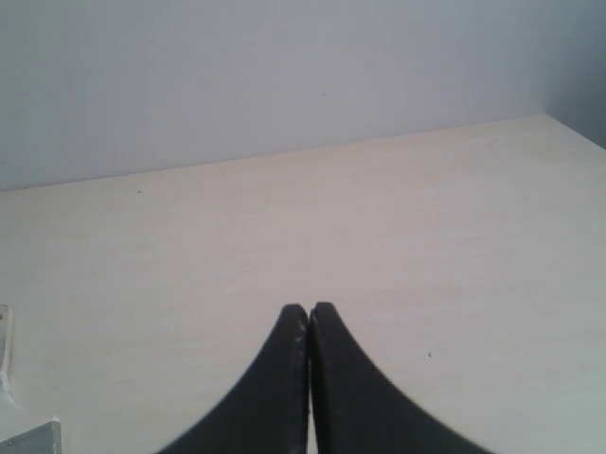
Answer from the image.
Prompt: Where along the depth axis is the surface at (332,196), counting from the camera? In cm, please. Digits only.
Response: 57.6

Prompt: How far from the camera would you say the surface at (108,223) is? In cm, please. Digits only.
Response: 56.7

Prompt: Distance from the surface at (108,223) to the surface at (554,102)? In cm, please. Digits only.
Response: 65.3

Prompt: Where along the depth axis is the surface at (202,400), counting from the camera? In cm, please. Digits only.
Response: 35.0

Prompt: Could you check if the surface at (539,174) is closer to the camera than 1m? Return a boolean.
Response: true

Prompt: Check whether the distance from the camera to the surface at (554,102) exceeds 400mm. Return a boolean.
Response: true

